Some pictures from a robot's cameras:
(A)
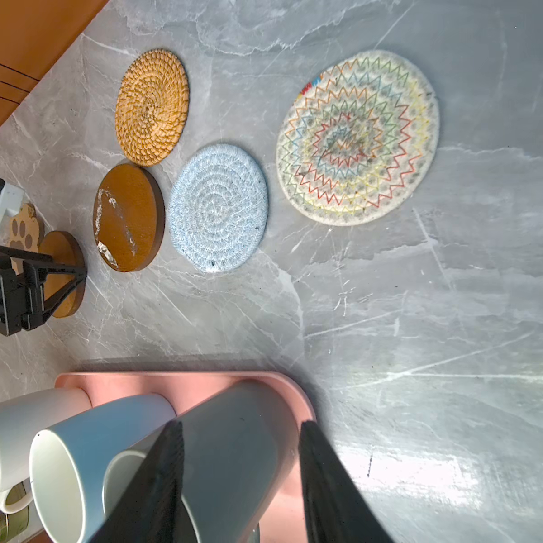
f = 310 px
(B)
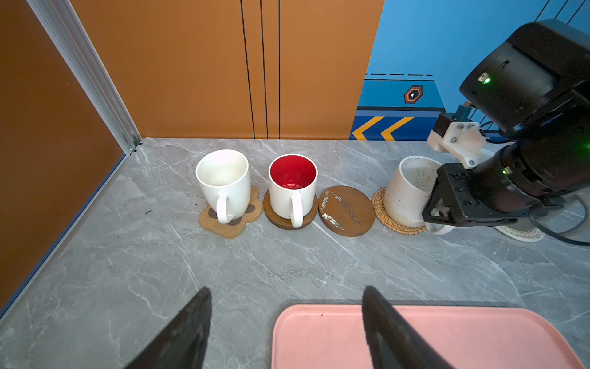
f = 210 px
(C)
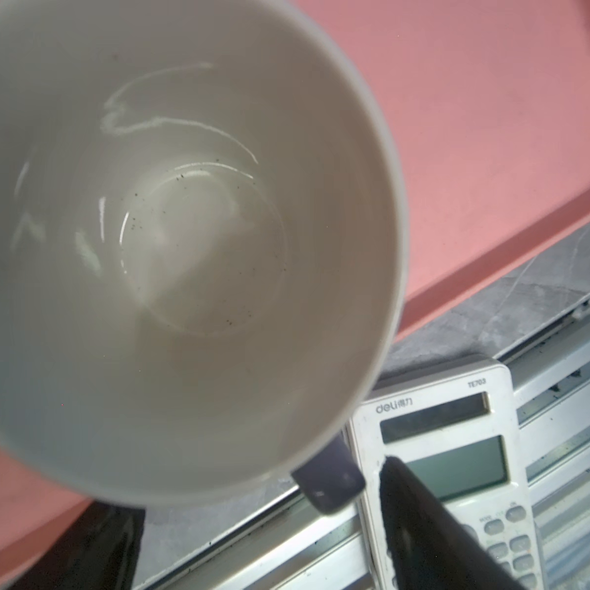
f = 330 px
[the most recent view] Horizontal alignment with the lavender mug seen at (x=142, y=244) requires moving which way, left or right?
Left.
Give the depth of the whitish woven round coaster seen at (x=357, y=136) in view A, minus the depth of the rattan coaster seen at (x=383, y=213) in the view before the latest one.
-203 mm.
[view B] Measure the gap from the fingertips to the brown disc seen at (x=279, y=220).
288 mm.
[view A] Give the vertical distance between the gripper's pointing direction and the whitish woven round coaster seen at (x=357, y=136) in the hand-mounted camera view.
Up by 67 mm.
